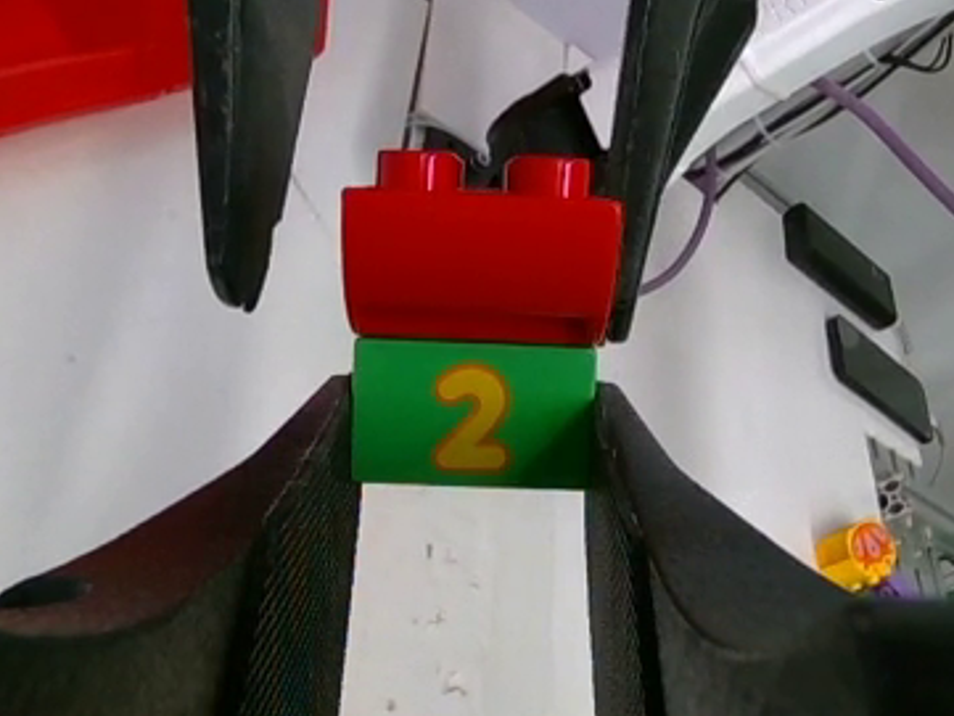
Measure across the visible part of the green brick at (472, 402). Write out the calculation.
Actual size ≈ 1.9 cm
Edge pixels: (470, 483), (475, 343)
Apparent size = √((475 − 470)² + (483 − 343)²) = 140 px
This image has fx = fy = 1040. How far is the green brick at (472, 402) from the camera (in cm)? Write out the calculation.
Depth = focal length × actual size / apparent size = 1040 × 1.9 / 140 = 14.1 cm
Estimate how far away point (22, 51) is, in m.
0.49
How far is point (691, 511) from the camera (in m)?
0.10
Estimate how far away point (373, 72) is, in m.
0.68
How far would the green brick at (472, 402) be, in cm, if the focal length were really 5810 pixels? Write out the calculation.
Depth = focal length × actual size / apparent size = 5810 × 1.9 / 140 = 78.8 cm
